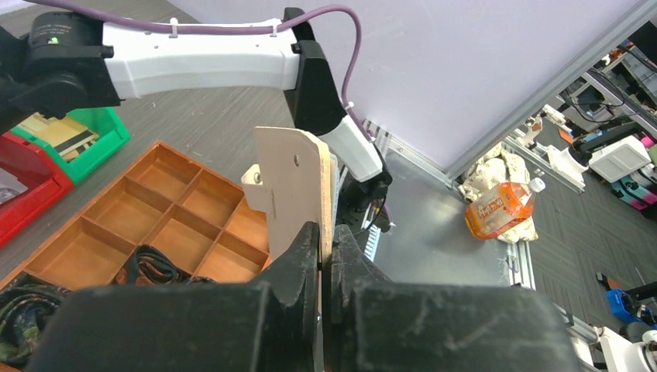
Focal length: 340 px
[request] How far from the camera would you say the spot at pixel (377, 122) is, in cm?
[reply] Around 94.6 cm.
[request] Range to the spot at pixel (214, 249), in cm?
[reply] That's 53.6 cm.
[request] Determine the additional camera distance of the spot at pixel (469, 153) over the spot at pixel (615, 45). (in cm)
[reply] The spot at pixel (469, 153) is farther by 26.6 cm.
